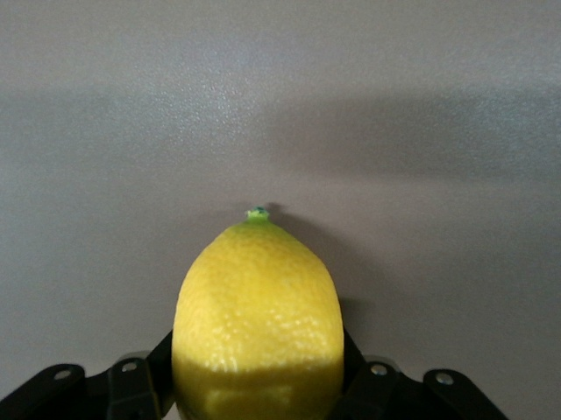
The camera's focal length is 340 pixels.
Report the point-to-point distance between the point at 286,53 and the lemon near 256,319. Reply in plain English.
9.9 cm or so.

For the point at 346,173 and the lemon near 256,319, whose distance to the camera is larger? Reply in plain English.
That's the point at 346,173.

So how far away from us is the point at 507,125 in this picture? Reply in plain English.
About 12.7 cm.

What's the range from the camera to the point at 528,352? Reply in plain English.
I'd say 15.0 cm.

